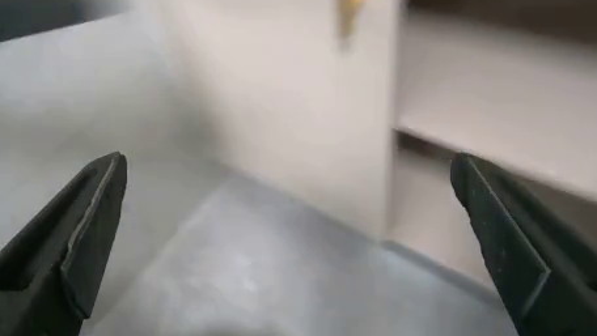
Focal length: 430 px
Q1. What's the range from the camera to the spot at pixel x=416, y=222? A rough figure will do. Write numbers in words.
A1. seventy-six centimetres

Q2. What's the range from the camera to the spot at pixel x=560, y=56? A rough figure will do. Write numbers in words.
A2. fifty-seven centimetres

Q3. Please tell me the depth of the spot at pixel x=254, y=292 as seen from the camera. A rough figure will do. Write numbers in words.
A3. eighty-seven centimetres

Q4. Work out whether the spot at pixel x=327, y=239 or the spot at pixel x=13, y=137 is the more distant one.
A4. the spot at pixel x=327, y=239

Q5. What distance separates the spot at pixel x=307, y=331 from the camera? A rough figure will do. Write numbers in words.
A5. eighty-one centimetres

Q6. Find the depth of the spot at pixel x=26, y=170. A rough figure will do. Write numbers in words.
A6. sixty-two centimetres

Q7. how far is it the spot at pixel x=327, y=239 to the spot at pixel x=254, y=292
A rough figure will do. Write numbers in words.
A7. nineteen centimetres

